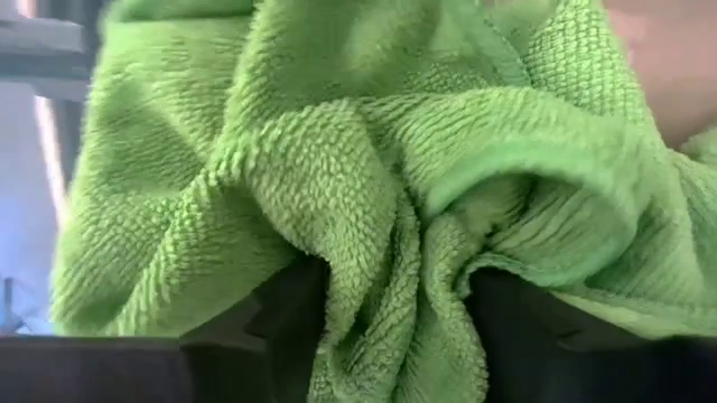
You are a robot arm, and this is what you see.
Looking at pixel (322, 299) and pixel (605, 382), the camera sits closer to pixel (605, 382).
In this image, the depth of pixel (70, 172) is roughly 6.4 inches.
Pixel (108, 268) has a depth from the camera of 3.9 inches.
